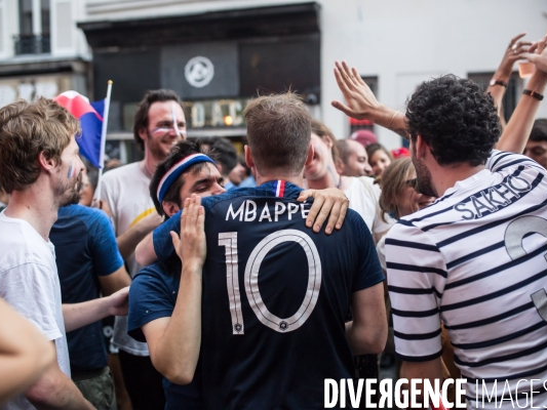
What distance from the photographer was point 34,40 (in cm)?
1322

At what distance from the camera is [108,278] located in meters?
2.92

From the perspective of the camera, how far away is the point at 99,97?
499 inches

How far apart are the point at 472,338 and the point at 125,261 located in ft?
7.85

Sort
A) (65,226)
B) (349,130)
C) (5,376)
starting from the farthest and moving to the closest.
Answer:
(349,130) → (65,226) → (5,376)

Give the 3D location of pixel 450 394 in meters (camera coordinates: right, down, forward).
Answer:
(0.75, 0.81, 2.29)

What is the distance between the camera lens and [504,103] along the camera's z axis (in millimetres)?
10119

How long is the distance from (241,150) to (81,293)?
916cm

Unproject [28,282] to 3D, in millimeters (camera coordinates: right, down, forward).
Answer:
(-855, 270, 1906)

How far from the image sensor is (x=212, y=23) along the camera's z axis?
38.1 feet

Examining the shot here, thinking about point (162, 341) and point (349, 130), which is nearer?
point (162, 341)

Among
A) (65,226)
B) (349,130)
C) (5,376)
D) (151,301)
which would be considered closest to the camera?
(5,376)

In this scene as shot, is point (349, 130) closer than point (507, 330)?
No

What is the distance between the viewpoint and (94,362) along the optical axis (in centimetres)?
281

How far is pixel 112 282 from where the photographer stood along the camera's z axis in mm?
2916

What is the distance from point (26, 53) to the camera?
13.2 meters

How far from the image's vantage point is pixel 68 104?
149 inches

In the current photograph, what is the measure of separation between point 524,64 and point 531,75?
149mm

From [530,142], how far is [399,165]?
168cm

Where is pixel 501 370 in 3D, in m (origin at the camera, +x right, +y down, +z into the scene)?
(0.71, 0.52, 1.68)

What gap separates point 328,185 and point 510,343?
1976 millimetres

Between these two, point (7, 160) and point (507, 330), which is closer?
point (507, 330)

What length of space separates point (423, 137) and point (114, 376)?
2.77 m
